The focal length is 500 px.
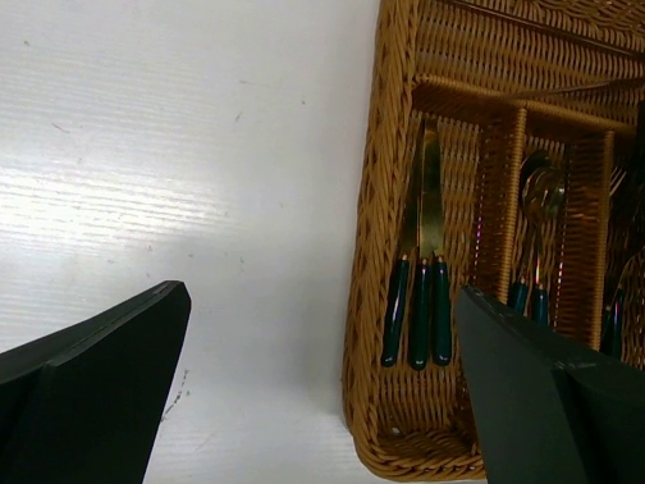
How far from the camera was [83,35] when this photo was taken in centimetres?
33.3

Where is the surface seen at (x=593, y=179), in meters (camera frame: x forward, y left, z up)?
(0.394, -0.217, 0.050)

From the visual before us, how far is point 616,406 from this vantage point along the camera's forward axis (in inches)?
2.49

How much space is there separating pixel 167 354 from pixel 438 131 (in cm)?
31.1

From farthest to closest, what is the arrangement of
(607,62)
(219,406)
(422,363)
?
(607,62)
(422,363)
(219,406)

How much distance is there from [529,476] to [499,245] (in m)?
0.289

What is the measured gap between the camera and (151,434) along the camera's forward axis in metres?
0.127

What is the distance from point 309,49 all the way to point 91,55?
15.0cm

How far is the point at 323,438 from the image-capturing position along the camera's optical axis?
0.377 metres

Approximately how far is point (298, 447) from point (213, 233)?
6.67 inches

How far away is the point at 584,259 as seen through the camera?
395 mm

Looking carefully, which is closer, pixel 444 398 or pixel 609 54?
pixel 444 398

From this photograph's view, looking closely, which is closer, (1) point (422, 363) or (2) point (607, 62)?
(1) point (422, 363)

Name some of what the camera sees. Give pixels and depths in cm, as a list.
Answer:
- table (122, 121): 33.9 cm

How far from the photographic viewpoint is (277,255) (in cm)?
36.7

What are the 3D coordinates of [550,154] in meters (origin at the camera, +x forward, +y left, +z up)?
(0.425, -0.197, 0.076)

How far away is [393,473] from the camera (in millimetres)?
325

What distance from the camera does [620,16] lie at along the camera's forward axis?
1.388ft
